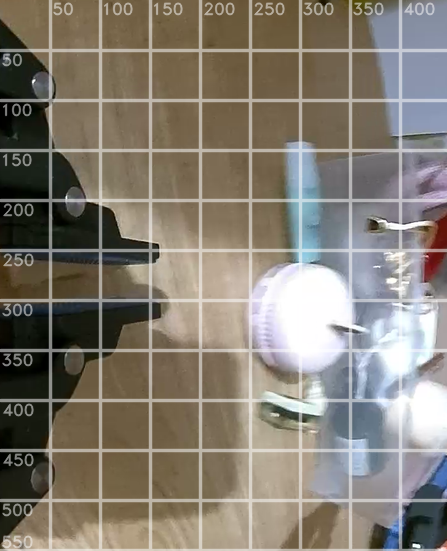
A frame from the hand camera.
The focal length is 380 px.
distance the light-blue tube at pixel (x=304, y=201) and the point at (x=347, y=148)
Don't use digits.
Eight centimetres
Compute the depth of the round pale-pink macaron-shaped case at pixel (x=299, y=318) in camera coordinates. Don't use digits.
Eighteen centimetres
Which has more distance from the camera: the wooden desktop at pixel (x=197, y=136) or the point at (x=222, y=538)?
The point at (x=222, y=538)
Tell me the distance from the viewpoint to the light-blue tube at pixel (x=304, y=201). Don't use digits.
Twenty-one centimetres
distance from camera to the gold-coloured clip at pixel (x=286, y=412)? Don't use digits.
Twenty-one centimetres
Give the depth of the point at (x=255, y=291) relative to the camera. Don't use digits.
Twenty centimetres
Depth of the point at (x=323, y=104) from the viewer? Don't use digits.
Twenty-three centimetres
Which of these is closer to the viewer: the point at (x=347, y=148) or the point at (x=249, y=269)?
The point at (x=249, y=269)
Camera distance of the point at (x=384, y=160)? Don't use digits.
Eighteen centimetres
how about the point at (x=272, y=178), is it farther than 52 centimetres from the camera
No
